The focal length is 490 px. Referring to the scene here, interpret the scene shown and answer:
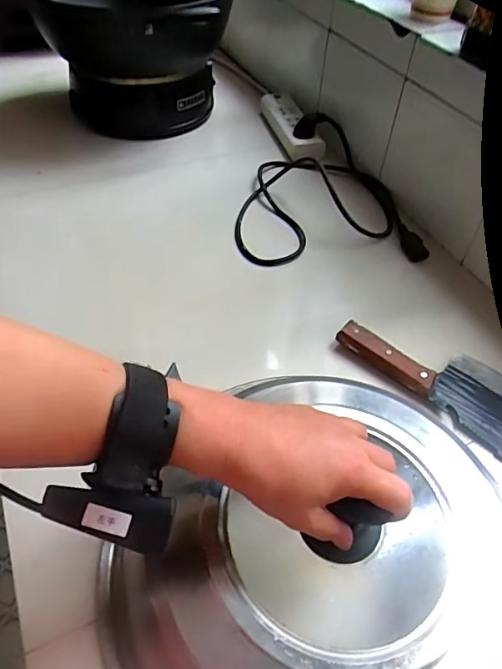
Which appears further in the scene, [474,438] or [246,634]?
[474,438]

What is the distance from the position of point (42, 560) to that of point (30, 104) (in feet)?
3.104

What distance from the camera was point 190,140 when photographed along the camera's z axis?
35.37 inches

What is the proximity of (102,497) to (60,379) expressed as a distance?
0.222 ft

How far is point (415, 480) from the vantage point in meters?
0.389

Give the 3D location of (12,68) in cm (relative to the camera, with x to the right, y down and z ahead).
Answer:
(-57.5, -64.1, 117.8)

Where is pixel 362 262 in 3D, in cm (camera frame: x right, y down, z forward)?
(14.7, -9.5, 64.5)

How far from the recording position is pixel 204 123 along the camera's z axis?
932mm

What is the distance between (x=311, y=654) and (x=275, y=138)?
0.818 metres

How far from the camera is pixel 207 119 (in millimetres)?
938

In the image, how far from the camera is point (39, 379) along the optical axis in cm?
24.2

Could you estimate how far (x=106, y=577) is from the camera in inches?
14.95

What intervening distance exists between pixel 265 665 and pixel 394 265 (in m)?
0.498

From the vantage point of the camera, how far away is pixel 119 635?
0.366 meters

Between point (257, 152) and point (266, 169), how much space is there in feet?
0.330

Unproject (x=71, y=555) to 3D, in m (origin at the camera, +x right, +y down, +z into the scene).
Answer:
(-0.141, 0.174, 0.383)

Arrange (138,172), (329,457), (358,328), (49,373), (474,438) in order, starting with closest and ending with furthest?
1. (49,373)
2. (329,457)
3. (474,438)
4. (358,328)
5. (138,172)

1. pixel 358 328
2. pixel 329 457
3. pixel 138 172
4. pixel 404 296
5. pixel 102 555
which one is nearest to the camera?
pixel 329 457

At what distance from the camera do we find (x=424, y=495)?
38.7 cm

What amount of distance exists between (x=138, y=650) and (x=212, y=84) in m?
0.941

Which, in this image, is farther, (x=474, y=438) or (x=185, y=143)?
(x=185, y=143)

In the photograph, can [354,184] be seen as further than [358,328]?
Yes

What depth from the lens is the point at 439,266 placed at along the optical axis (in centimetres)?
66.9
